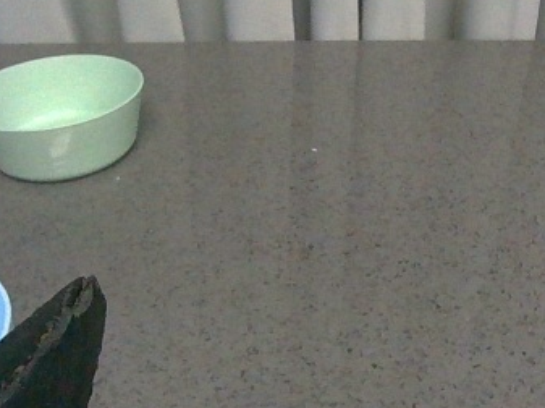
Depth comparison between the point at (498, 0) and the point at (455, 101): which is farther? The point at (498, 0).
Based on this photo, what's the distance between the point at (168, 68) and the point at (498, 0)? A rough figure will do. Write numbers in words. Thirty-two centimetres.
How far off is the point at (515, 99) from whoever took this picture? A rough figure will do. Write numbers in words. Fifty centimetres.
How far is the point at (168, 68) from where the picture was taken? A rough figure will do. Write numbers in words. Fifty-seven centimetres.
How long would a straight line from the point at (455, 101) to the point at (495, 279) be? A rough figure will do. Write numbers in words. Twenty-one centimetres.
